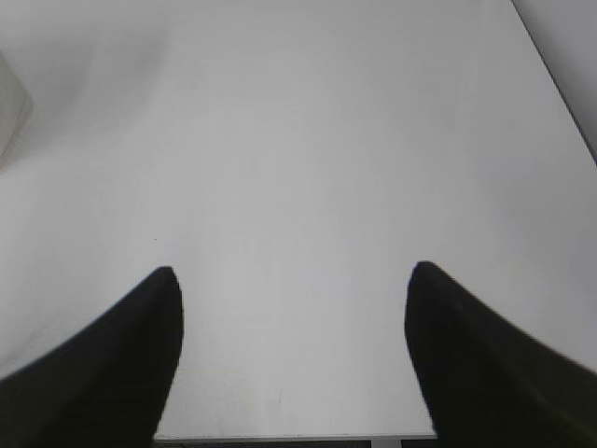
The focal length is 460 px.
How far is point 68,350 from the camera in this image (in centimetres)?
8.1

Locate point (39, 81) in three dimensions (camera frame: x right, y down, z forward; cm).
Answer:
(-28.2, -13.5, 49.9)

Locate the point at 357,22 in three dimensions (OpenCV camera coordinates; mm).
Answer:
(67, -215, 538)

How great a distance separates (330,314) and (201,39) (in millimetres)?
355

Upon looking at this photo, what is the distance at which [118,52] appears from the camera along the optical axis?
0.52 m

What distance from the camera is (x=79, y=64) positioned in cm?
51.0

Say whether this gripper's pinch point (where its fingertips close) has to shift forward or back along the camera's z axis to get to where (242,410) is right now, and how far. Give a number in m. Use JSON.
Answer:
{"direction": "forward", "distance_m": 0.188}

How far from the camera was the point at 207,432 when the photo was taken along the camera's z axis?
0.30 meters

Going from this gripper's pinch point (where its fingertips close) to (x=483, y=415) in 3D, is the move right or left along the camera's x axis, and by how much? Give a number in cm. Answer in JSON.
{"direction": "right", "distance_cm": 3.2}

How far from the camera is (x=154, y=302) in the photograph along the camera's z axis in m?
0.10

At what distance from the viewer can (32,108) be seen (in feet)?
1.55

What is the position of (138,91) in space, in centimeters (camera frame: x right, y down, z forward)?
(-17.0, -12.1, 48.3)

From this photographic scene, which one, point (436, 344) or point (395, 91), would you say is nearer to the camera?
point (436, 344)

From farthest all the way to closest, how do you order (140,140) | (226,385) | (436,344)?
(140,140) > (226,385) > (436,344)

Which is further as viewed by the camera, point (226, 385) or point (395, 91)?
point (395, 91)

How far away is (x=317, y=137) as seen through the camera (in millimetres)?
441

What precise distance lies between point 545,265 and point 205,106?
34.2 centimetres

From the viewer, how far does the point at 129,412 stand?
87 mm

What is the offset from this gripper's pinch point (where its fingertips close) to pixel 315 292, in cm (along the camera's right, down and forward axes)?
(1.3, 4.1, 23.3)

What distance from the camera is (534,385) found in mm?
68

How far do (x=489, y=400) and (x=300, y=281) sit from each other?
0.29 meters

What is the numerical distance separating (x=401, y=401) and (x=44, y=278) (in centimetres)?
29.2

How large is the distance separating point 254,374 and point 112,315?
9.77 inches

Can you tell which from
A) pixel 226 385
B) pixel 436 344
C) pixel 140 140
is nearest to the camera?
pixel 436 344

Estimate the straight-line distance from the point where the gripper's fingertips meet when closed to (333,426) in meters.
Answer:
0.22

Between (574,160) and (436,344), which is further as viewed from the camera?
(574,160)

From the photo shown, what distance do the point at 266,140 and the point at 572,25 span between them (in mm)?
358
